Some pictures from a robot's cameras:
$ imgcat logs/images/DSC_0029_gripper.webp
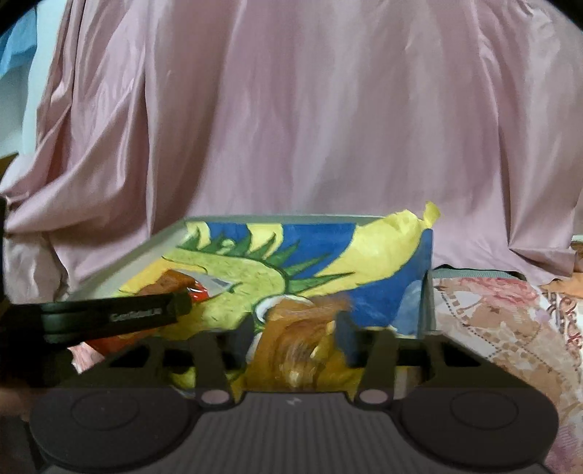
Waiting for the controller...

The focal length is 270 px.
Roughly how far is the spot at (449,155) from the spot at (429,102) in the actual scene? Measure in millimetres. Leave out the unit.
86

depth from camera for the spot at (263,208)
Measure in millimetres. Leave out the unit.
429

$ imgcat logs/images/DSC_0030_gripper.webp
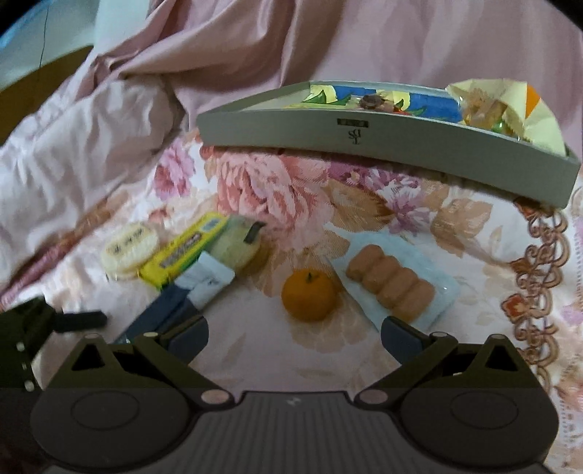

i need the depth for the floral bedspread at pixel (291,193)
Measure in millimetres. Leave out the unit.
244

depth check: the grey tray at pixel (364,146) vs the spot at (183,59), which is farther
spot at (183,59)

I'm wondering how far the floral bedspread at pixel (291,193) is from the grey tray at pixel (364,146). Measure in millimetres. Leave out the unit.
88

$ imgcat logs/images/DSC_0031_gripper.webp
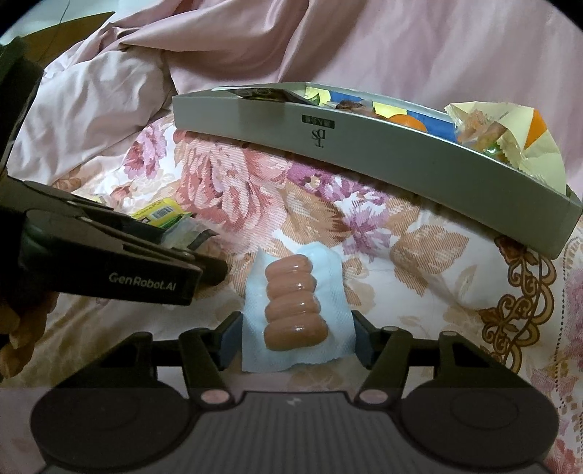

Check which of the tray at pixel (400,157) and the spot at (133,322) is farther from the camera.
spot at (133,322)

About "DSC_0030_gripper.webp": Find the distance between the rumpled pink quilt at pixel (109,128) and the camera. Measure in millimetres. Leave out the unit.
309

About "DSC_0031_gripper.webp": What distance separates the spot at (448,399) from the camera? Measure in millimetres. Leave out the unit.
49

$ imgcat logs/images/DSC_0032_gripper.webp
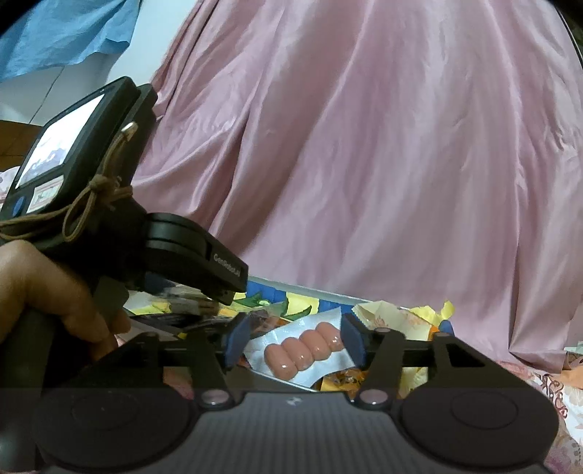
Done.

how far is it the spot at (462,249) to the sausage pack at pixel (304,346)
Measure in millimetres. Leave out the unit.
361

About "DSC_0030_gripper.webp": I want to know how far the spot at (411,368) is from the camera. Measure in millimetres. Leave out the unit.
65

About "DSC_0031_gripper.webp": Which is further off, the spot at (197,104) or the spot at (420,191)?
spot at (197,104)

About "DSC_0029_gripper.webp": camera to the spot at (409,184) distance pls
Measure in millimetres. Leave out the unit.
368

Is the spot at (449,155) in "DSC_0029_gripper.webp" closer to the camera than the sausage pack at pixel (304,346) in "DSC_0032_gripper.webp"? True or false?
False

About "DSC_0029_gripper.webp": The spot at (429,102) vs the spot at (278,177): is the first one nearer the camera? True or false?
True

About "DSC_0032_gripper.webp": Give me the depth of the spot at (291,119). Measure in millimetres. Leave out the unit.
455

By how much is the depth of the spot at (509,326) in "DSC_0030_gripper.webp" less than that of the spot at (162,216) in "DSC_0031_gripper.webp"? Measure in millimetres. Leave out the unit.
88

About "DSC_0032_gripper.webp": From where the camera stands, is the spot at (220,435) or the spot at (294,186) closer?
spot at (220,435)

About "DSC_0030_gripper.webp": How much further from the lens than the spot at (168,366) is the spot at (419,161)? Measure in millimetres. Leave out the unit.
99

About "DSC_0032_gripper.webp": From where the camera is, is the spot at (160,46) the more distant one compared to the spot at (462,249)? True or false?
True

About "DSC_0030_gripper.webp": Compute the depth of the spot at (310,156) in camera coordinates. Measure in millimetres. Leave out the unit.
223

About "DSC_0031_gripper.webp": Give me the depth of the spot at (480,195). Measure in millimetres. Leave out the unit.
114

